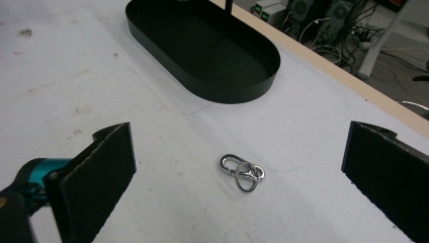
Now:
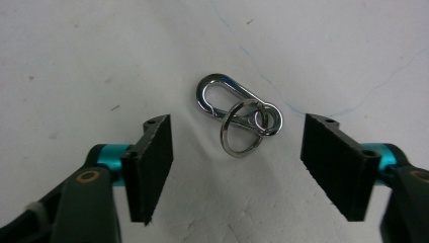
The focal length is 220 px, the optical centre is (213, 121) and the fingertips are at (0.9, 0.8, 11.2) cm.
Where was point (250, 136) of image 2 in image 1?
[250, 183]
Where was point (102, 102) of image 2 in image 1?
[173, 171]
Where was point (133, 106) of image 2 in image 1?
[188, 172]
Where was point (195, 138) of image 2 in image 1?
[222, 186]
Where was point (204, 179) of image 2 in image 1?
[229, 207]
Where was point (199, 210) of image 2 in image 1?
[228, 225]
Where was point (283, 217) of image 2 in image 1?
[276, 227]
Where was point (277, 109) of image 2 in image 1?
[260, 168]
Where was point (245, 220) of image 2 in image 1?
[255, 229]
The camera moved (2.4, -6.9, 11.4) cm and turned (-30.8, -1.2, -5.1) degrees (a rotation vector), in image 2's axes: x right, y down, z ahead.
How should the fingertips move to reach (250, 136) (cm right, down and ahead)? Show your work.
Same point in image 1: (250, 183)
Lens distortion: small
Without the rotation = (250, 183) rotated by (30.8, 1.2, 5.1) degrees = (254, 65)
Parallax in y = 65 − 136 = -71 px
Pixels from centre = 65 − 121 = -56 px
Depth = (focal length × move down − pixels from centre × move ahead) ÷ parallax = (220 × (-6.9) − (-56) × 11.4) ÷ (-71) = (-1518 − (-638.4)) ÷ (-71) = -879.6 ÷ (-71) = 12.4 cm
Right of the camera = (x − centre x) × depth ÷ focal length = (250 − 213) × 12.4 ÷ 220 = 2.1 cm
Down from the camera = (y − centre y) × depth ÷ focal length = (136 − 121) × 12.4 ÷ 220 = 0.8 cm
From the fingertips = (right, down, depth) − fingertips = (2.1, 0.8, 12.4) − (0.9, 0.8, 11.2) = (1.2, 0.0, 1.2) cm
Between the fingers? maybe
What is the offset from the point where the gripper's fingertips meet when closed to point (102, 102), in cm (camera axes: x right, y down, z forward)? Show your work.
Same point in image 1: (173, 171)
Lens distortion: small
Without the rotation = (173, 171) rotated by (30.8, 1.2, 5.1) degrees = (178, 46)
Parallax in x = 178 − 102 = 76 px
Pixels from centre = 178 − 213 = -35 px
Depth = (focal length × move right − pixels from centre × move ahead) ÷ parallax = (220 × 2.4 − (-35) × 11.4) ÷ 76 = (528 − (-399)) ÷ 76 = 927 ÷ 76 = 12.2 cm
Right of the camera = (x − centre x) × depth ÷ focal length = (102 − 213) × 12.2 ÷ 220 = -6.2 cm
Down from the camera = (y − centre y) × depth ÷ focal length = (102 − 121) × 12.2 ÷ 220 = -1.1 cm
From the fingertips = (right, down, depth) − fingertips = (-6.2, -1.1, 12.2) − (0.9, 0.8, 11.2) = (-7.1, -1.9, 1.0) cm
Between the fingers? no
